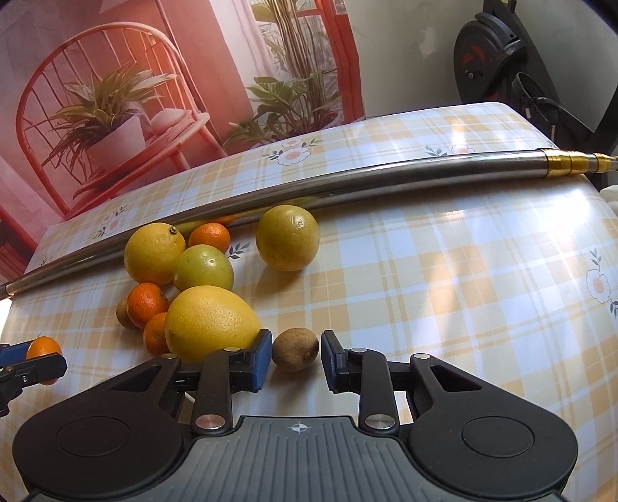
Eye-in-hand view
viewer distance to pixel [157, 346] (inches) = 7.1
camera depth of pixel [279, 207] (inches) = 7.8
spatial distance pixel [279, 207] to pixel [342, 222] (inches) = 2.4
